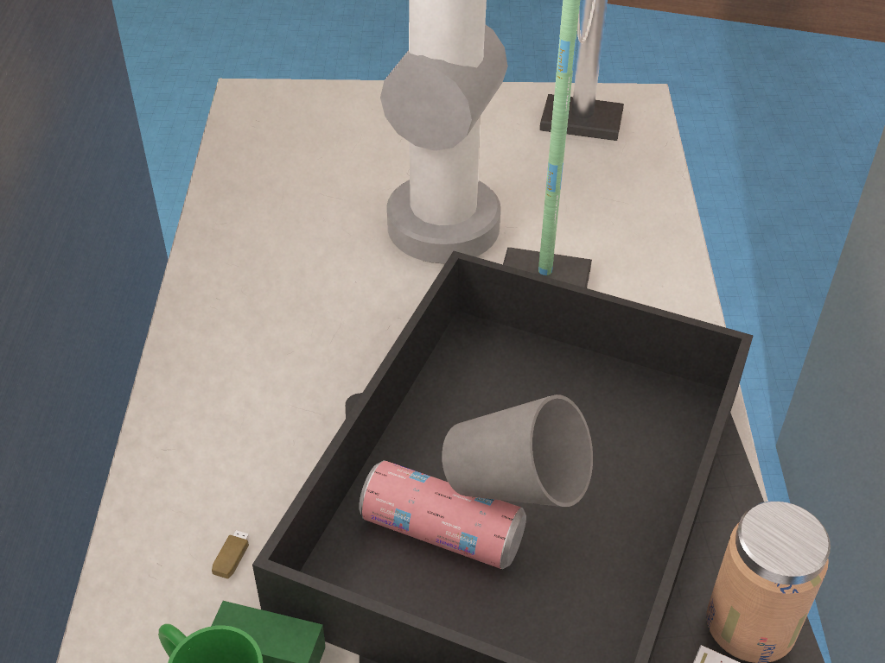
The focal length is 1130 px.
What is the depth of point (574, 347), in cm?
112.7
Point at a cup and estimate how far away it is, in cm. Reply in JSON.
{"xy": [506, 455], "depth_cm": 85.7}
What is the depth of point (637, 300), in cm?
118.2
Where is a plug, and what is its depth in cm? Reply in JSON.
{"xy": [231, 554], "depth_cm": 94.4}
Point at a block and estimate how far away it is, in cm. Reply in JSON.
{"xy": [276, 634], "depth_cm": 86.3}
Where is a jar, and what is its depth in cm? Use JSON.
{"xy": [767, 581], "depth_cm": 81.1}
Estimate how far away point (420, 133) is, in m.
1.117
